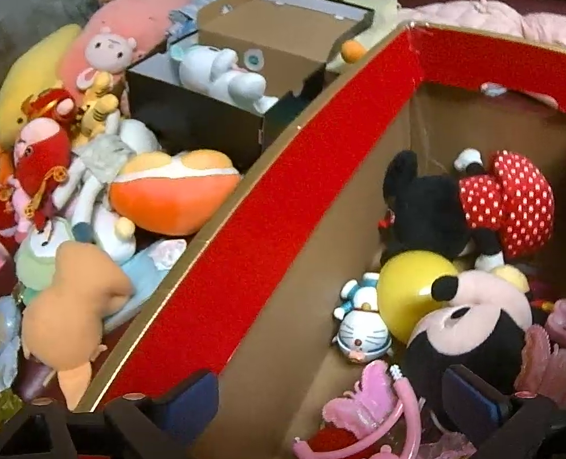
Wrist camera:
### Who's farther from the camera here, the spot at (94,81) or the spot at (563,252)? Format: JSON
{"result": "spot at (94,81)"}

### At which pixel can you see a yellow ball, and how far away, in cm? Format: JSON
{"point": [406, 290], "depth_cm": 37.3}

### Could you tell me how far apart the spot at (13,33) and the spot at (205,324) really are? Measure in cm. Format: JSON
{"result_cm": 150.4}

### Give a pixel on a polka-dot mouse plush, and its distance along the optical axis in cm. Format: JSON
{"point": [475, 205], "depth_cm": 41.0}

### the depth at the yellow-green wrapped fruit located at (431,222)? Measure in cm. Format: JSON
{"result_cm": null}

### Point to a small blue cat toy, then give the depth in cm. Format: JSON
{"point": [361, 325], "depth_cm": 38.4}

